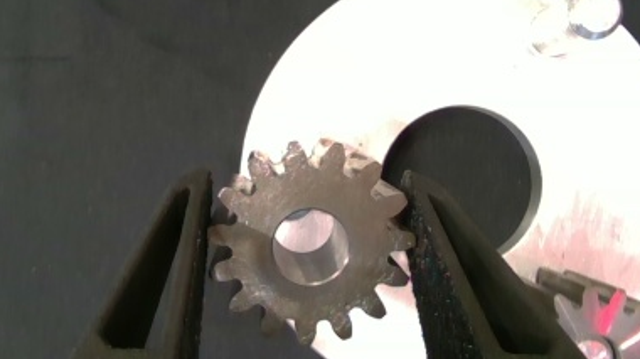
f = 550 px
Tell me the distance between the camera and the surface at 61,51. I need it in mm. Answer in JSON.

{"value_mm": 169}

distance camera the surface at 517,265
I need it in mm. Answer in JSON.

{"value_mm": 177}

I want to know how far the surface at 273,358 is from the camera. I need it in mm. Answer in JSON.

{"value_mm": 180}

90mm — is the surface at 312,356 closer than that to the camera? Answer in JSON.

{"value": false}

